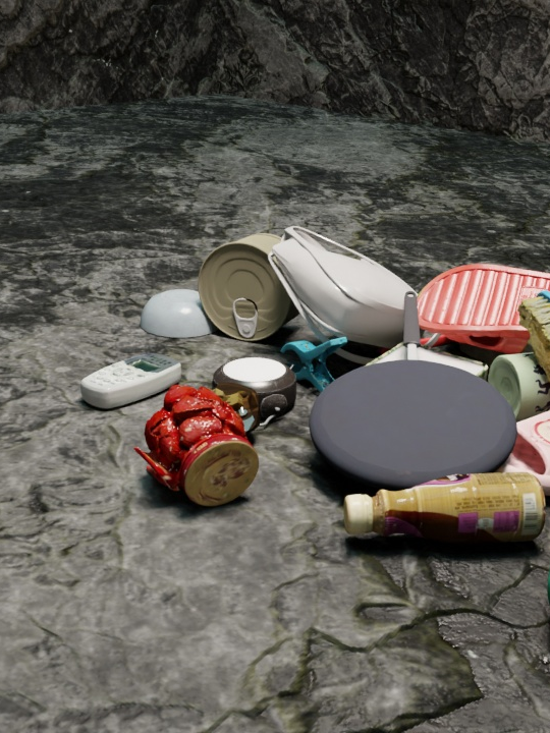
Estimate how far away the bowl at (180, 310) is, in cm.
122.9
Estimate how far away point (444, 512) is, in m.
0.760
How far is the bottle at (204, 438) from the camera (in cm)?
84.3
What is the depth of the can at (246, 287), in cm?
120.5
